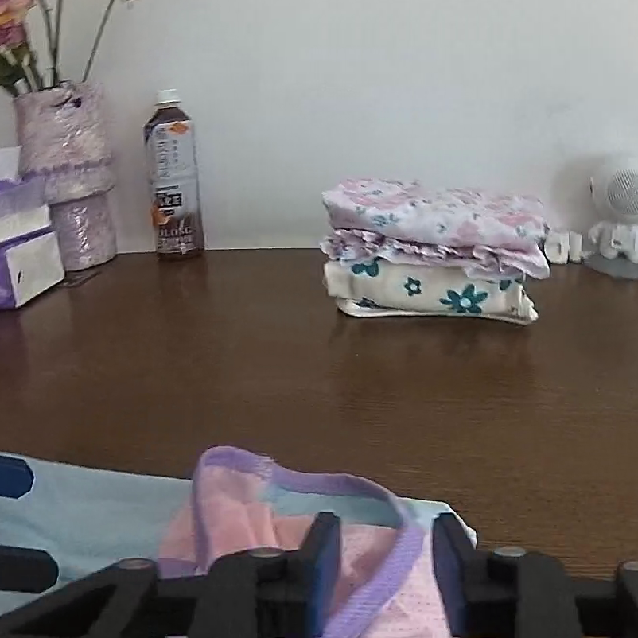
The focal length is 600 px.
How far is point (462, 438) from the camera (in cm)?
33.4
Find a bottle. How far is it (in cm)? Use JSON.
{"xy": [168, 133], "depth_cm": 62.2}
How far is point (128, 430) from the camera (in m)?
0.348
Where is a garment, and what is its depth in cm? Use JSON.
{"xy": [388, 208], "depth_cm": 44.7}
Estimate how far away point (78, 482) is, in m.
0.287
